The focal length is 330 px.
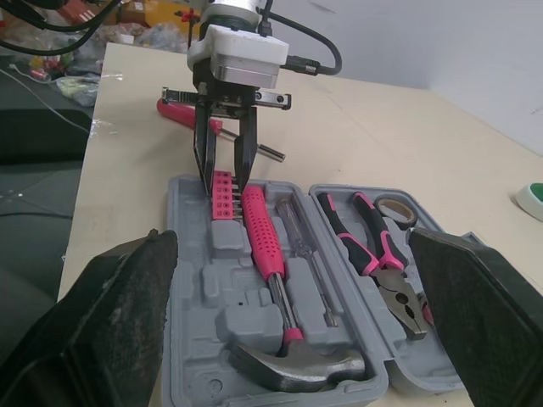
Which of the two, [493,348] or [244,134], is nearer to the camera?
[493,348]

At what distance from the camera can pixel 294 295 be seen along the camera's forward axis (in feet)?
0.71

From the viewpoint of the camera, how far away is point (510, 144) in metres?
0.66

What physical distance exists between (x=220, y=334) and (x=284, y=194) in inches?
5.84

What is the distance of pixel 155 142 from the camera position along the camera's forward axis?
0.36 meters

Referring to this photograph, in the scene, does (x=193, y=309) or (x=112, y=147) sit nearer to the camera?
(x=193, y=309)

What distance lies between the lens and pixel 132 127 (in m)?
0.38

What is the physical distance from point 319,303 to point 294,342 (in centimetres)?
3.7

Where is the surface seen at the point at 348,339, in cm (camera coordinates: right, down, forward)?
(4.5, 8.1, 20.1)

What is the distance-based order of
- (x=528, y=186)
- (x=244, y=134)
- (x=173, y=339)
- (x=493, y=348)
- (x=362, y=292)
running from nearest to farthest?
(x=493, y=348), (x=173, y=339), (x=362, y=292), (x=244, y=134), (x=528, y=186)

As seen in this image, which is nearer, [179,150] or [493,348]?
[493,348]

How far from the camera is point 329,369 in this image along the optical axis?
18.0cm

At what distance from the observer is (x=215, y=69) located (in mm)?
204

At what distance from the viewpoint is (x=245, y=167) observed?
0.28m

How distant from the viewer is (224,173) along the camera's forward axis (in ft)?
0.95

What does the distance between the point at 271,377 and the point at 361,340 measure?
0.06 m

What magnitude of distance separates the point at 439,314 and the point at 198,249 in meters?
0.18

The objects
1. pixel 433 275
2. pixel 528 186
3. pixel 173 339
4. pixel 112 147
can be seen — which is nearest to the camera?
pixel 433 275

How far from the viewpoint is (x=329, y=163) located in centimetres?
41.2

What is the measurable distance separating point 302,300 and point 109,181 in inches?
7.81

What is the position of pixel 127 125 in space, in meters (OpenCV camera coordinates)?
(-0.166, -0.091, 0.380)

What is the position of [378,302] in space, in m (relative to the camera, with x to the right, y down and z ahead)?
(0.072, 0.066, 0.227)

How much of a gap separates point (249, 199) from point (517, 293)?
231mm
